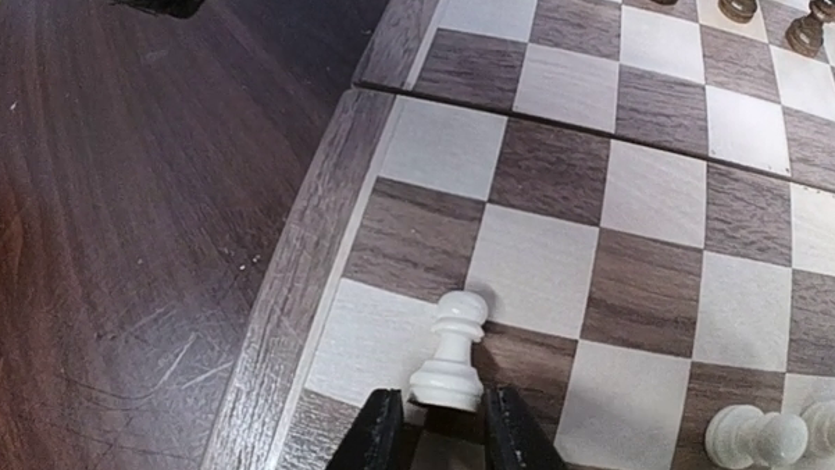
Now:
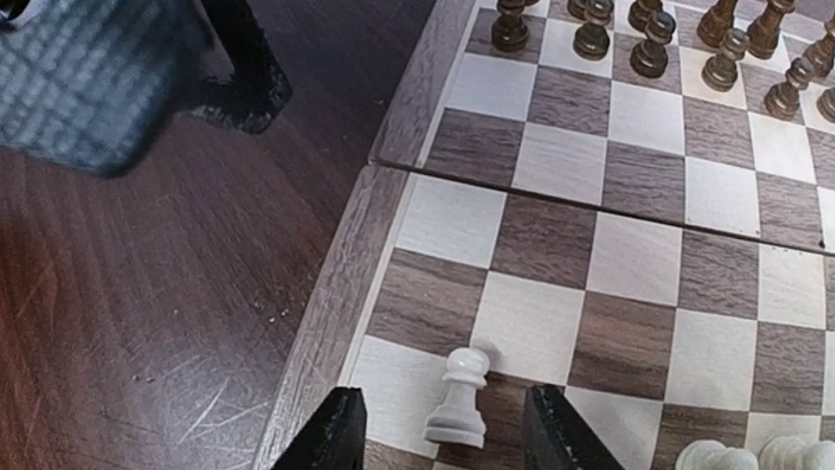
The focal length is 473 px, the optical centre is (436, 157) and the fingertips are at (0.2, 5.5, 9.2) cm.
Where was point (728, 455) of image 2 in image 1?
[772, 421]
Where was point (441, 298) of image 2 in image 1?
[431, 234]
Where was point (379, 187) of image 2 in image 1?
[362, 111]
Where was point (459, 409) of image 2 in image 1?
[451, 366]
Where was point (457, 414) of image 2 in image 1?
[449, 372]
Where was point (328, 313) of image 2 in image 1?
[300, 253]
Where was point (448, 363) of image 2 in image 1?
[438, 310]
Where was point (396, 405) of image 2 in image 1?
[377, 361]
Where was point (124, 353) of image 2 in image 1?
[86, 309]
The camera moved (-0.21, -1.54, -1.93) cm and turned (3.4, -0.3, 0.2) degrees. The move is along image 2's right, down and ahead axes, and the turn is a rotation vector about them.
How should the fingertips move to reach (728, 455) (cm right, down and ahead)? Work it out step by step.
Match in image 1: (772, 421)
Lens distortion: too large to triangulate
Depth ≈ 8.5 cm
Right of the camera ≈ 7.2 cm
Down from the camera ≈ 7.4 cm
Offset = (right, down, depth) − fingertips = (7.2, 7.4, 8.5) − (0.2, 5.5, 9.2) = (7.0, 1.9, -0.7) cm
Between the fingers? no
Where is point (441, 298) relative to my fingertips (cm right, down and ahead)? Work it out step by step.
Match in image 1: (431, 234)
Lens distortion: too large to triangulate
Depth ≈ 13.8 cm
Right of the camera = (x − centre x) × depth ÷ focal length = (441 − 436) × 13.8 ÷ 473 = 0.1 cm
Down from the camera = (y − centre y) × depth ÷ focal length = (298 − 157) × 13.8 ÷ 473 = 4.1 cm
Offset = (right, down, depth) − fingertips = (0.1, 4.1, 13.8) − (0.2, 5.5, 9.2) = (-0.1, -1.4, 4.6) cm
Between the fingers? no
